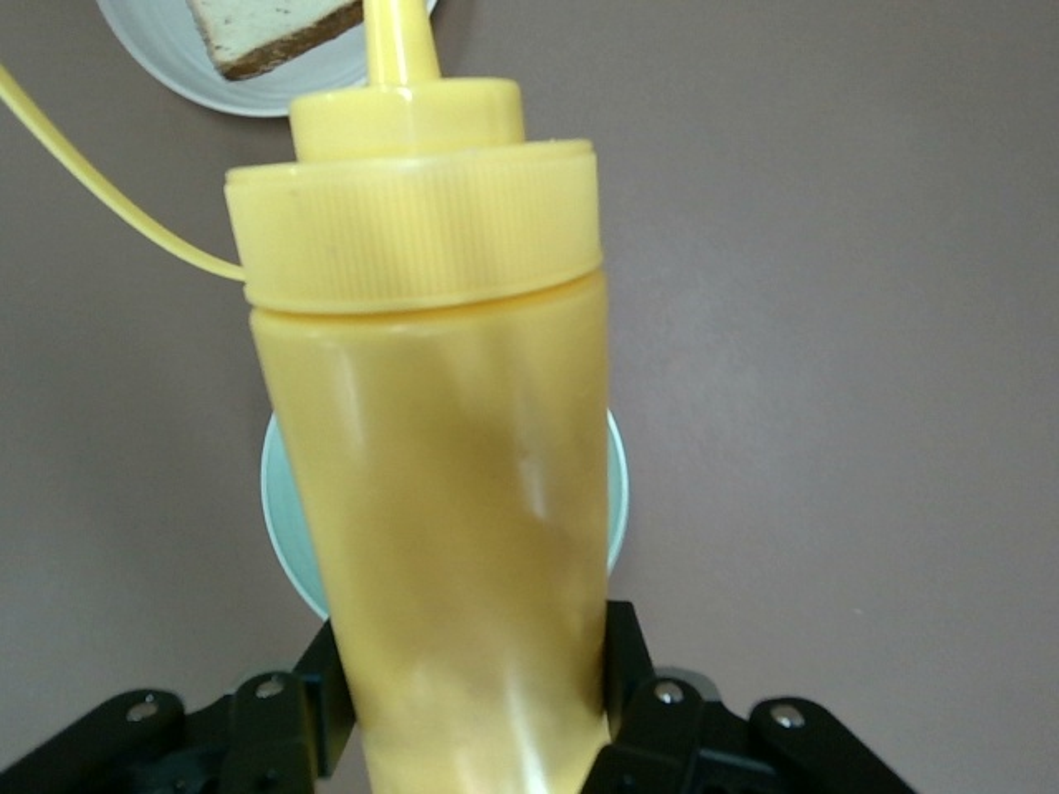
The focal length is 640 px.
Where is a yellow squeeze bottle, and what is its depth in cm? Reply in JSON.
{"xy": [421, 257], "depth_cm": 7.3}
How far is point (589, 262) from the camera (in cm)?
8.5
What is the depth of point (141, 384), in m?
0.380
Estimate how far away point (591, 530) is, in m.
0.098
